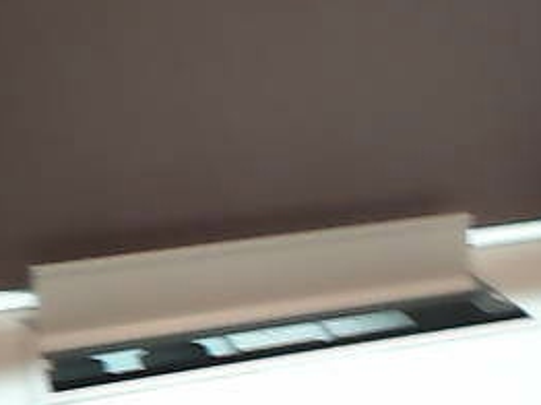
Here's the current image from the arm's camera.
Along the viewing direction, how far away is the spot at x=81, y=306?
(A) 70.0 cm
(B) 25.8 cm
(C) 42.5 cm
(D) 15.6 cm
(A) 70.0 cm
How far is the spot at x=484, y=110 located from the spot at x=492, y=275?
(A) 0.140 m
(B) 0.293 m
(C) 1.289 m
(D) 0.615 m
(A) 0.140 m
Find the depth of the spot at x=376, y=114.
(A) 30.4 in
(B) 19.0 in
(A) 30.4 in
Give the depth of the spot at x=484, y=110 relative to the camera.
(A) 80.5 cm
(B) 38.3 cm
(A) 80.5 cm
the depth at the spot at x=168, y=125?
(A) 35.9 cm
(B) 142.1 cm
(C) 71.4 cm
(C) 71.4 cm
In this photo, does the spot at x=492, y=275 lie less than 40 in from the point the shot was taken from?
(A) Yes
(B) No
(A) Yes
